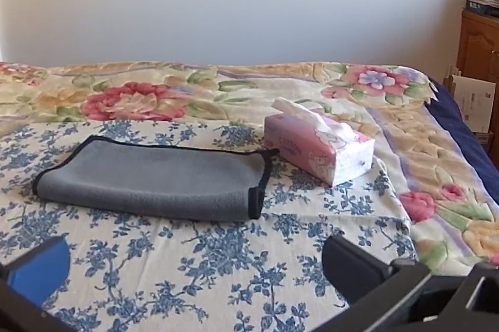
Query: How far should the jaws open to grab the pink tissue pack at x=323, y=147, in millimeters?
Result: Around 81mm across.
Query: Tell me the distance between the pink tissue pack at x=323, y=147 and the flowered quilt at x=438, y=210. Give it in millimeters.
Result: Somewhere around 202mm.
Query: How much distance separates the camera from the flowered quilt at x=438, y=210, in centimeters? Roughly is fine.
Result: About 47cm.
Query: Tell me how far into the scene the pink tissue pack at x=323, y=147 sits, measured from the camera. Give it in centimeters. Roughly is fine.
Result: That's 49cm.
